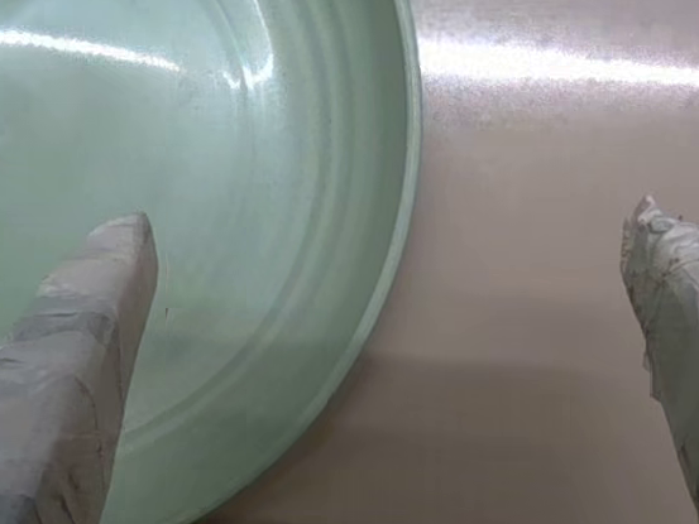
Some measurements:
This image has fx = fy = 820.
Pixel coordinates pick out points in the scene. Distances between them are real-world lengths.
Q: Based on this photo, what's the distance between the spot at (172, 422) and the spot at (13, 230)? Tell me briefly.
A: approx 6.3 cm
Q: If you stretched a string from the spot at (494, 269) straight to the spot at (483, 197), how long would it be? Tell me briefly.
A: Somewhere around 1.8 cm.
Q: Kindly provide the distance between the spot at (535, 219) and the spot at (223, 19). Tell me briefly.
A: ~9.1 cm
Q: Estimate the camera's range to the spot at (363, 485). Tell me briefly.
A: 20.3 cm.
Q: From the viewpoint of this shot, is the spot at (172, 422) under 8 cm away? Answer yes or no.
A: No.
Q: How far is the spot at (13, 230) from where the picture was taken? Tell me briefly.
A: Estimated at 20.4 cm.
